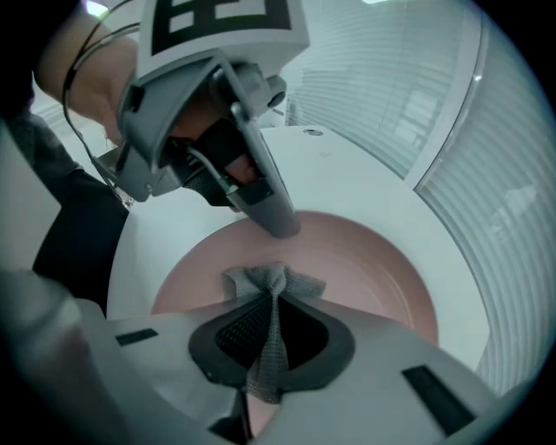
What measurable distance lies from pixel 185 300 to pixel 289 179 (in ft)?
0.741

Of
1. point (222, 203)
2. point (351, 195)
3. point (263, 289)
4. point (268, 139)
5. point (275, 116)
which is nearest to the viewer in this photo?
point (263, 289)

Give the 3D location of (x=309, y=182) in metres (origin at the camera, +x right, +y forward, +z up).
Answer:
(0.053, 0.218, 0.072)

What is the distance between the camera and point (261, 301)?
0.093 meters

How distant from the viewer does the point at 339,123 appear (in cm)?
37.3

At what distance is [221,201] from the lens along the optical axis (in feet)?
0.434

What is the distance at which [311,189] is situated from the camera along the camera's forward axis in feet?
0.679

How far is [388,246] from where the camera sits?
0.341 feet

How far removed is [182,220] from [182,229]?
0.062 feet

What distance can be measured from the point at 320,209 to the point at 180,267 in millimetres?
183

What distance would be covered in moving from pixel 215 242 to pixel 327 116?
57.3 centimetres

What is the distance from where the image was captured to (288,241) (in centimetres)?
13.7

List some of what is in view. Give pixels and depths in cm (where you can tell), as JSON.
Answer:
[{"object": "plate", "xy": [373, 261], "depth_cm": 11.4}, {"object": "grey mesh cloth", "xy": [270, 287]}]

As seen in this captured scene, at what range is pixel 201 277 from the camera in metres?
0.113

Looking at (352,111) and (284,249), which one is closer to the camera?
(284,249)

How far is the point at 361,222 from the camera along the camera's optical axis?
0.548ft

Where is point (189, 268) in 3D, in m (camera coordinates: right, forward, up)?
(-0.085, 0.108, -0.042)

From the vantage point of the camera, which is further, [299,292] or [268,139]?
[268,139]
